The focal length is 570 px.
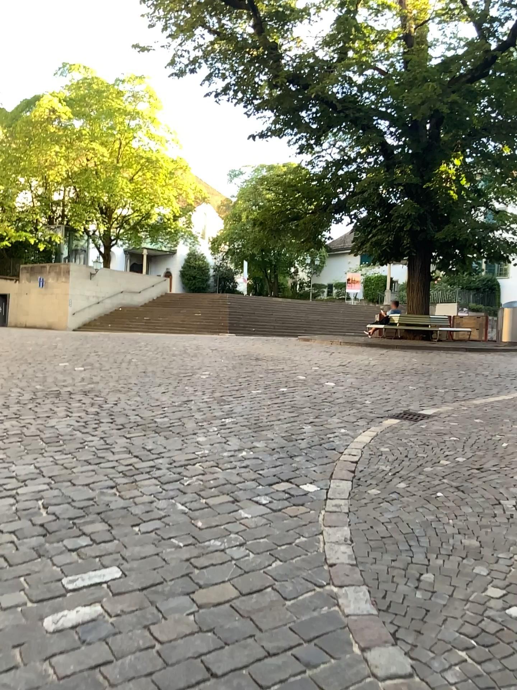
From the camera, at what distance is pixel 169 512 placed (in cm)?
349

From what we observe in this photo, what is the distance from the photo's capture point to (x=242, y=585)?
2697mm

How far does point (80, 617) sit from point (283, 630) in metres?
0.83

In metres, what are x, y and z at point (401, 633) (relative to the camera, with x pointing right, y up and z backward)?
(0.60, -1.24, -2.40)

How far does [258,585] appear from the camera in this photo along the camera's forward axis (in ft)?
8.88

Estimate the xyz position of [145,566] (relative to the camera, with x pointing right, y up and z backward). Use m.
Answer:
(-0.55, -1.12, -2.81)

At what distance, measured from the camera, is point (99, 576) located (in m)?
2.66

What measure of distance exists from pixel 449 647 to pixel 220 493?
190 centimetres

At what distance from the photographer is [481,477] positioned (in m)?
4.17

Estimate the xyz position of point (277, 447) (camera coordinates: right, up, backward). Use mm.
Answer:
(173, -953, -4961)

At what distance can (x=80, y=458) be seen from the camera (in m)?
4.40

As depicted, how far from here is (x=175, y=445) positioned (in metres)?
4.91

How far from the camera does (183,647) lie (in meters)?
2.21

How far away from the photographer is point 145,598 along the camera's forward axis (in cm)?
252
